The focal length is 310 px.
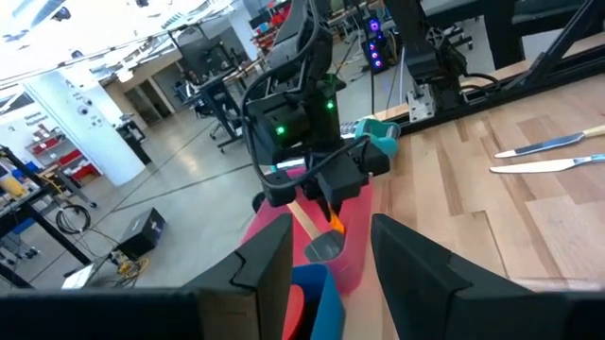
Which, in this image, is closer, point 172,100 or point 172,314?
point 172,314

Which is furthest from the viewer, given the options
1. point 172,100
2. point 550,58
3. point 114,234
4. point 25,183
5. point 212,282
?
point 172,100

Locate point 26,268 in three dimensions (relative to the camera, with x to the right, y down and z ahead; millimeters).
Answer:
(-3615, 1247, 3938)

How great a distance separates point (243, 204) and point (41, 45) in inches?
165.22

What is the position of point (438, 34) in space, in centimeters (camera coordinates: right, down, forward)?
(24.5, -25.5, 56.0)

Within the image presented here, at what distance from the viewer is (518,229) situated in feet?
1.139

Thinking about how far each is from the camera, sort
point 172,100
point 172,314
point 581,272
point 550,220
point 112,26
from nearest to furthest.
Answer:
point 172,314 < point 581,272 < point 550,220 < point 112,26 < point 172,100

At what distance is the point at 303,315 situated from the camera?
14.01 inches

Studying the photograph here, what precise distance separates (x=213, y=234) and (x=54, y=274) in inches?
83.50

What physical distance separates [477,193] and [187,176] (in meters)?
4.387

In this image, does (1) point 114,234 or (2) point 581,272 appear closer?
(2) point 581,272

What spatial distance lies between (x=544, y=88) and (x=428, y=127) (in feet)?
0.666

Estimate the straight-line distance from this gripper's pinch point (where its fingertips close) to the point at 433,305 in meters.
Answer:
0.049

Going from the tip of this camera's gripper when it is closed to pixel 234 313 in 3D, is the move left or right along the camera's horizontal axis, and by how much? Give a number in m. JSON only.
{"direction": "left", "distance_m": 0.021}

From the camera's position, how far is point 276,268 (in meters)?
0.074

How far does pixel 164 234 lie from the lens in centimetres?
308.3

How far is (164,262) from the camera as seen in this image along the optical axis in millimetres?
2617

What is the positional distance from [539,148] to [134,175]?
640.7 centimetres

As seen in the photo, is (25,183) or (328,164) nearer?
(328,164)

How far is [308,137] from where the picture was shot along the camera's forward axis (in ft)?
1.284

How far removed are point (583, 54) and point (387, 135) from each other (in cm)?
37.8

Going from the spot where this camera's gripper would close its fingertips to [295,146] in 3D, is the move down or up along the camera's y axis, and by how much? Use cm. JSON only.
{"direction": "up", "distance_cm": 5.1}

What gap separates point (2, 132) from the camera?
4649mm

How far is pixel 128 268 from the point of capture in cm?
279.2

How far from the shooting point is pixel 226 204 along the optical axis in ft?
9.818

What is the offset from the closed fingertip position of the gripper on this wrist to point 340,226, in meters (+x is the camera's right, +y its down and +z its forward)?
(0.045, 0.063, 0.362)

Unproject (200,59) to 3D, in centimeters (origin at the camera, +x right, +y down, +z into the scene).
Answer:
(-132.8, -145.0, 388.0)
